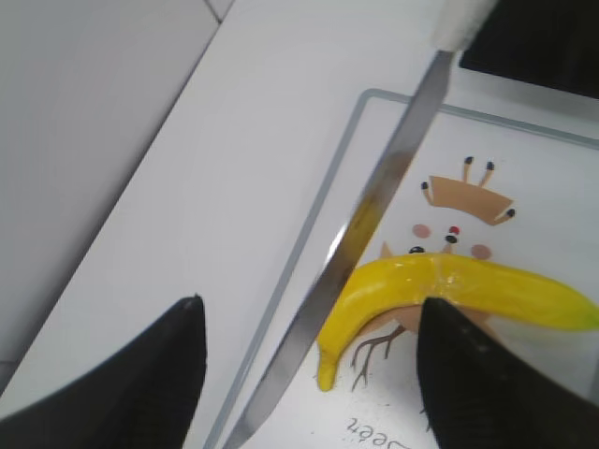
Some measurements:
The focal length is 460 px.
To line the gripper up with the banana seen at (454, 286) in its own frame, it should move 0.09 m to the right and 0.08 m down.
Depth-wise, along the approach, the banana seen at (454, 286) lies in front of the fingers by 0.16 m.
